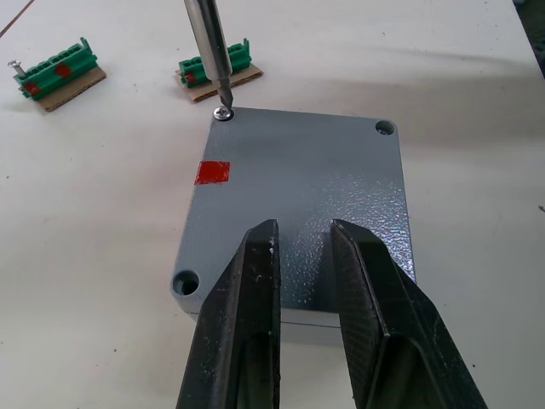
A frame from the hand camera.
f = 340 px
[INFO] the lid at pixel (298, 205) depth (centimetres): 11
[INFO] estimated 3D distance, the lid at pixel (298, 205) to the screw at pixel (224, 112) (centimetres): 5
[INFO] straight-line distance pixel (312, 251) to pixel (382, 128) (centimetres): 6
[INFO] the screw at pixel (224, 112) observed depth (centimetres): 13
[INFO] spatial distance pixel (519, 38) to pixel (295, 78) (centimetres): 19
